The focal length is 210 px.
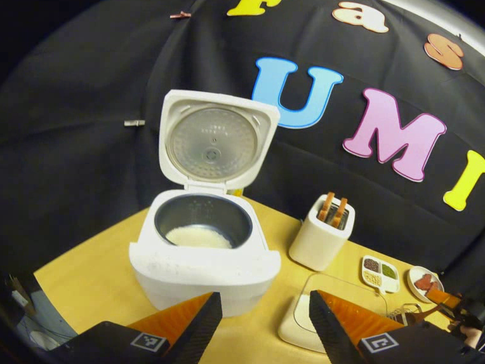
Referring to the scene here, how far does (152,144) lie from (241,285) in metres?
0.865

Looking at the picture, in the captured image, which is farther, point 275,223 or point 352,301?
point 275,223

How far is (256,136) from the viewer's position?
1.388 ft

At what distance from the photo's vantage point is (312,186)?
72.5 centimetres

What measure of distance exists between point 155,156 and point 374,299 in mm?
1079

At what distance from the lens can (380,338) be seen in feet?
0.159

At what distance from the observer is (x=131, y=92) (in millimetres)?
737

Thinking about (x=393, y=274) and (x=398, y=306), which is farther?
(x=393, y=274)

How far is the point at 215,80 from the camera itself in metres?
0.738

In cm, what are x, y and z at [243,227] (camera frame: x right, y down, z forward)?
(0.1, 11.2, 42.3)

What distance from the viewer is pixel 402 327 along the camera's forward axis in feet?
0.163

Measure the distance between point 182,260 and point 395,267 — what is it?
747 millimetres

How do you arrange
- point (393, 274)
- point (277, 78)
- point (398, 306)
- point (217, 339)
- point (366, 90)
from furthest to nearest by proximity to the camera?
point (277, 78) → point (366, 90) → point (393, 274) → point (398, 306) → point (217, 339)

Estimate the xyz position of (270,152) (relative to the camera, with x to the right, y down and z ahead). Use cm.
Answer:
(10.4, -12.9, 75.3)

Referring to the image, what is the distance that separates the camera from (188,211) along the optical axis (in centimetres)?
48.4

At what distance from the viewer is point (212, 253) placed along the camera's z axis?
262mm

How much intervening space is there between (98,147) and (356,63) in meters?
1.076

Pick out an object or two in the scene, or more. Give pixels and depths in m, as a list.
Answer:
- white square dish (300, 326): 0.297 m
- white toaster (322, 237): 0.447 m
- white rice cooker (203, 269): 0.237 m
